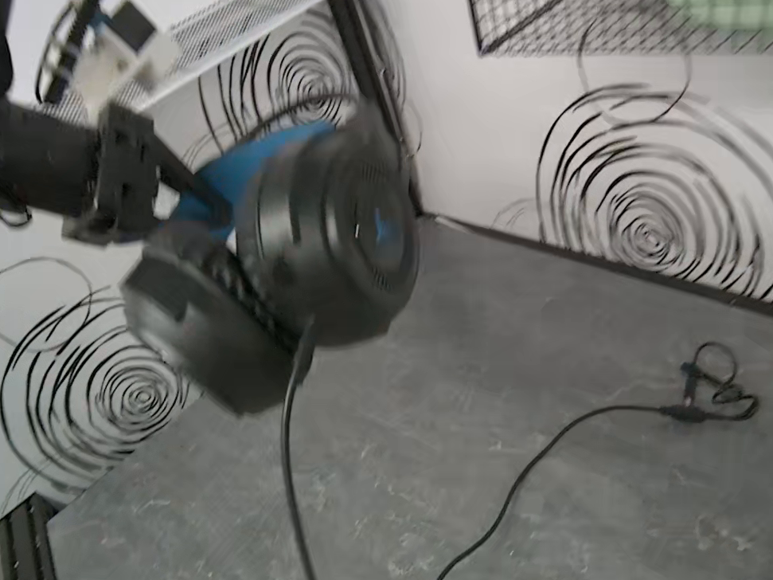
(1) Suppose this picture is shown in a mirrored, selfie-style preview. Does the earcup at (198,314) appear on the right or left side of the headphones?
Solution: right
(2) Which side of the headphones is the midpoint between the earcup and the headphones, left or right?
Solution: left
